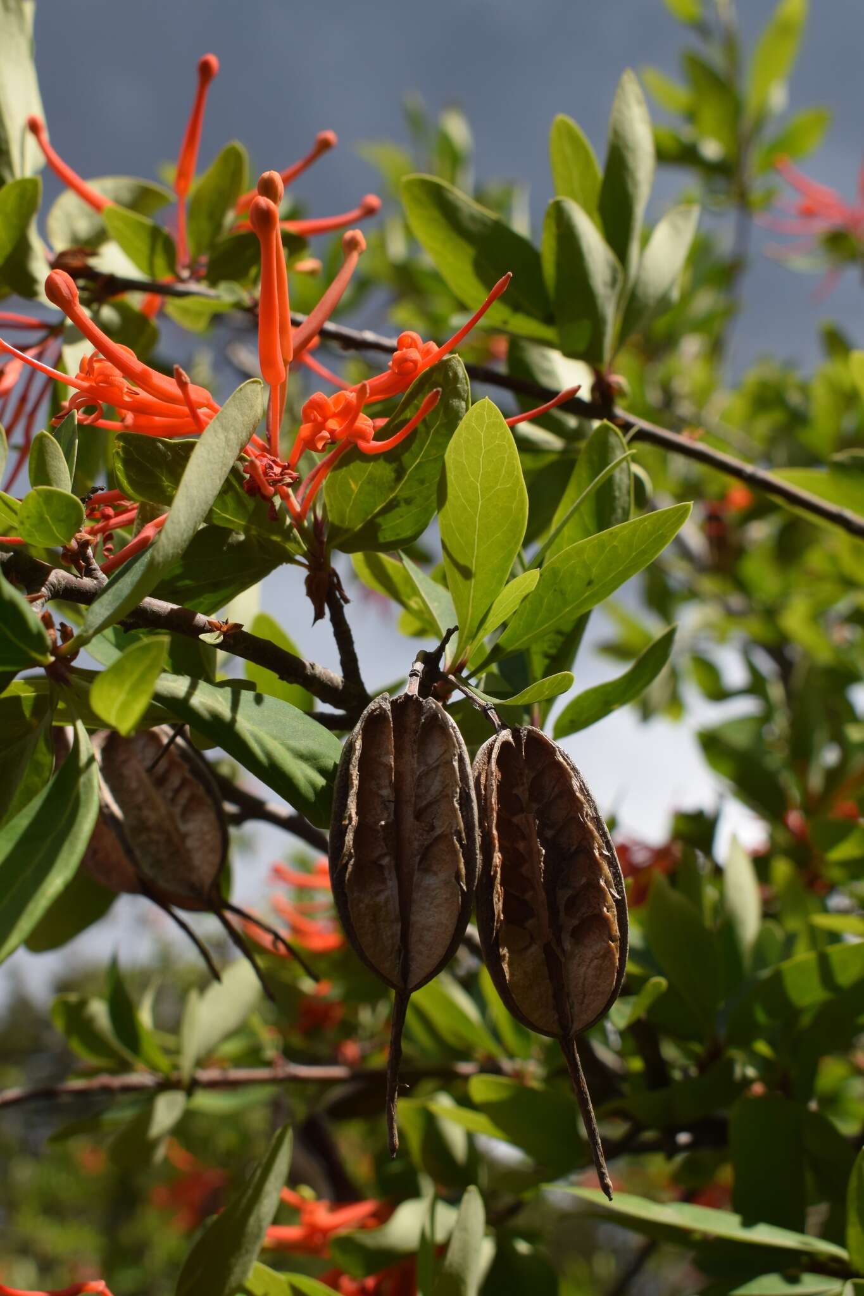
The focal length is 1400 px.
Q1. how far is the red tubular flower at (192, 148) from the green leaf at (700, 1224) in real life
Measure in mm.
A1. Approximately 167 millimeters.

Q2. Estimate the camera's range to the brown seed pod at (548, 898). Measure in mm.
A2. Approximately 141 millimeters.

Q3. From where this photo was taken, how far away is the green leaf at (700, 1224) (mm)?
A3. Approximately 176 millimeters.

Q4. How far does the camera sit from the red tubular flower at (192, 148) (mm)?
A4. Approximately 211 millimeters.

Q5. From where the camera is, is the point at (572, 834) the more distant one compared to the point at (378, 514)?
A5. No.

Q6. Range to the point at (117, 1104) (mm)?
A6. Approximately 249 millimeters.

